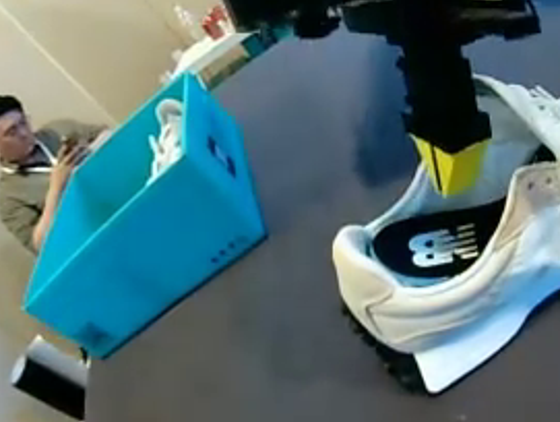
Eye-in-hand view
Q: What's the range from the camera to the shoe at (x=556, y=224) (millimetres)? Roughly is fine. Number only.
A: 215
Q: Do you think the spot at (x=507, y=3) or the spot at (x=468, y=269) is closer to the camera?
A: spot at (x=507, y=3)
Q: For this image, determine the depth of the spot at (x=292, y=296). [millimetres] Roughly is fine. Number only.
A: 412
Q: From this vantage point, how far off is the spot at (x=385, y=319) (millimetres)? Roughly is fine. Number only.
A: 236
